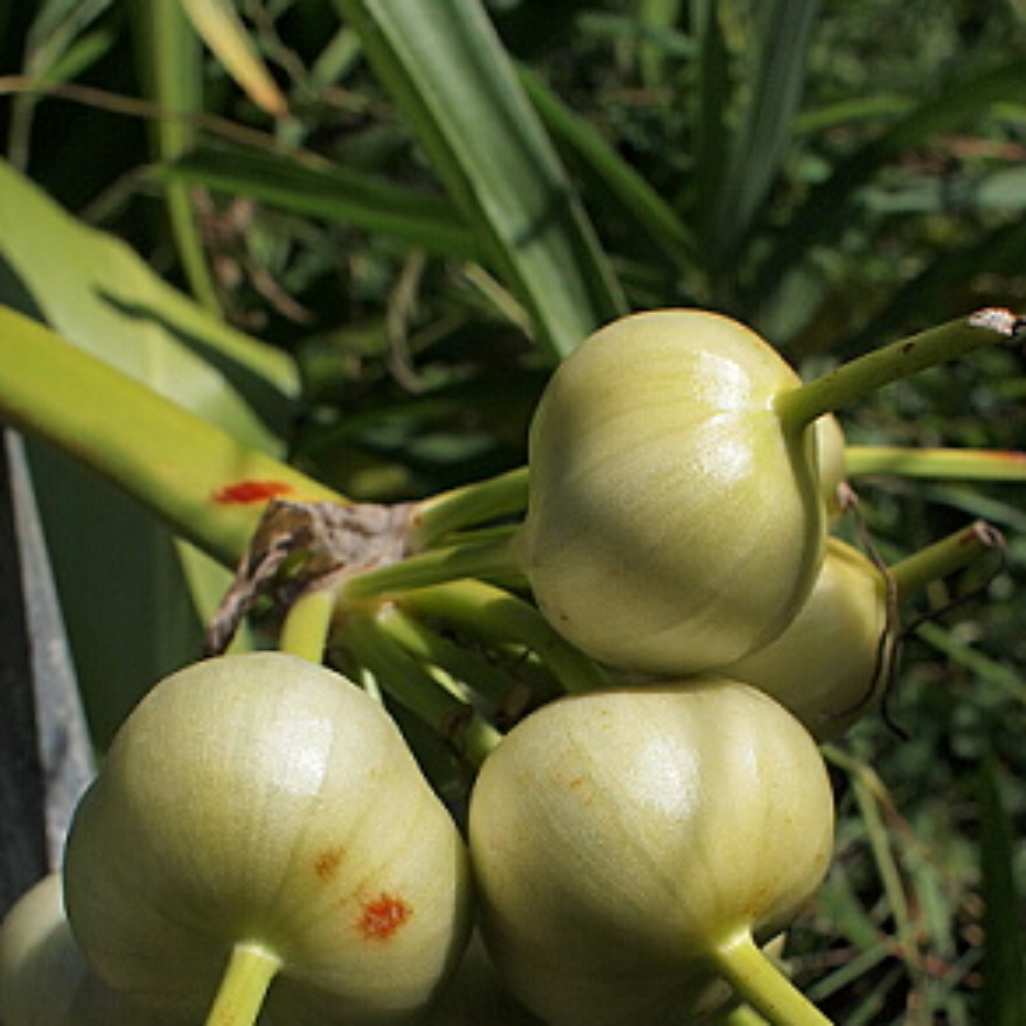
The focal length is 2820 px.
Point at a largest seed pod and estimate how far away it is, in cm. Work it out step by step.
Position in the image: (267, 856)
Edges: (110, 751), (446, 975)
Size in pixels = √((446 - 110)² + (975 - 751)²) = 404 px
Physical size ≈ 4.5 cm
Depth = focal length · physical size / size in pixels = 2820 · 4.5 / 404 = 31.4 cm
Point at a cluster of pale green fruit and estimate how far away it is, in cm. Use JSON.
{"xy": [555, 810], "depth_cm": 31.9}
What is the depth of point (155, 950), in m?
0.318
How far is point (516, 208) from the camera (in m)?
0.465
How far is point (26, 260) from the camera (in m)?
0.475
